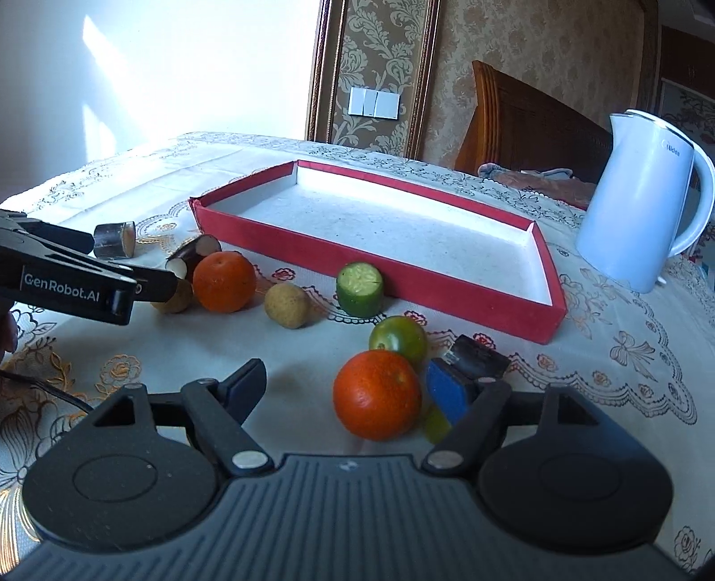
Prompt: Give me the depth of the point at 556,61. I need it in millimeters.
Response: I'd say 1145 millimeters.

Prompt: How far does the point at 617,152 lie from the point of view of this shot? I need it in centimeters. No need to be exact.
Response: Estimated at 31 centimeters.

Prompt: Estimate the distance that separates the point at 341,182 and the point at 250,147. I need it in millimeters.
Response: That's roughly 299 millimeters.

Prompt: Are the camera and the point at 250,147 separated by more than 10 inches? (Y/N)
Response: Y

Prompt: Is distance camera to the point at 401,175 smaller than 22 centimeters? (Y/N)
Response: N

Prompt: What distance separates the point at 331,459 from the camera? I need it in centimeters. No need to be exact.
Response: 6 centimeters, roughly.

